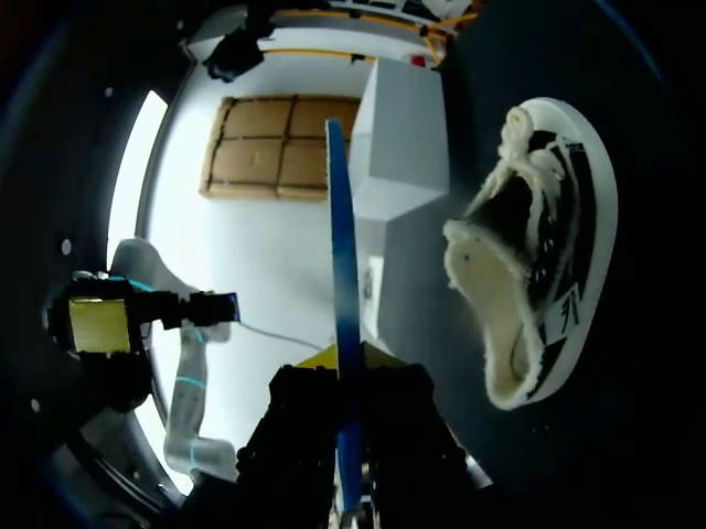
- What distance is the surface at x=245, y=336 from the camera at in centimetres? No need to be exact. Answer in a sentence.
- The estimated depth of the surface at x=245, y=336 from the camera is 148 centimetres.
- What's the distance from my viewpoint to the surface at x=317, y=76 in centimetres? No need to be exact. Answer in a sentence.
- The camera is separated from the surface at x=317, y=76 by 145 centimetres.
- Is the surface at x=263, y=408 more in the foreground than the surface at x=402, y=143?
- No
- For this image, determine the depth of the surface at x=308, y=245. In centimetres, please. No need to be exact. Answer in a sentence.
- The distance between the lens and the surface at x=308, y=245 is 154 centimetres.
- Depth estimate for the surface at x=216, y=418, please. In centimetres, please. No need to be exact. Answer in a sentence.
- The surface at x=216, y=418 appears at a camera distance of 144 centimetres.
- Range to the surface at x=203, y=119 in centimetres? No need to be exact. Answer in a sentence.
- From the viewpoint of this photo, the surface at x=203, y=119 is 137 centimetres away.
